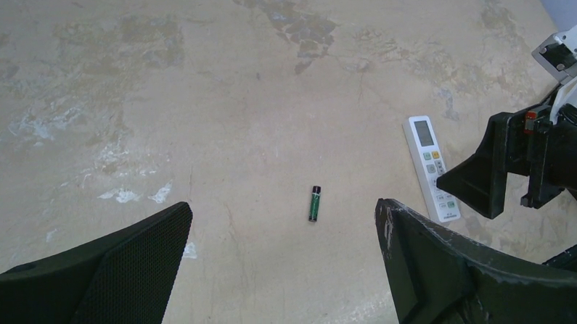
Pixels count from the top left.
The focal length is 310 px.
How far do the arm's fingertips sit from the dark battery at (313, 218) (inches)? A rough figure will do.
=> Looks like 9 inches.
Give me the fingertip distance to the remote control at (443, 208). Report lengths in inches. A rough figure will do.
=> Roughly 13 inches.
